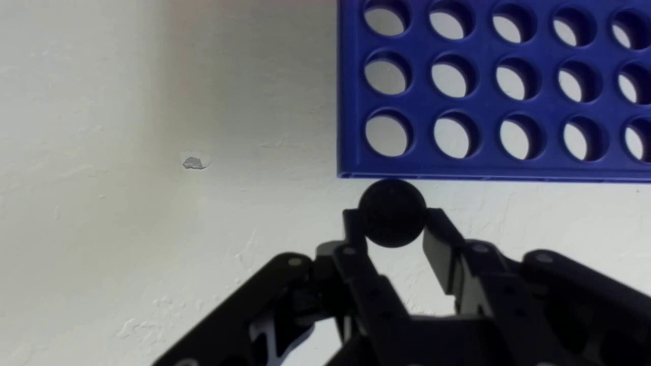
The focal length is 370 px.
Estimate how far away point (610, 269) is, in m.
0.38
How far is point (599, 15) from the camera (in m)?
0.20
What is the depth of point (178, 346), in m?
0.09
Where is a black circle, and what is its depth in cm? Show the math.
Position in the image: (391, 213)
Edge pixels: (384, 179), (403, 246)
Span in the image = sqrt((403 - 384)^2 + (246 - 179)^2) = 70 px
Physical span: about 3.1 cm
Distance = focal length * physical span / span in the image = 370 * 3.1 / 70 = 16.4 cm
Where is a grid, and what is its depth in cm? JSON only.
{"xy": [422, 164], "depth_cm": 18.0}
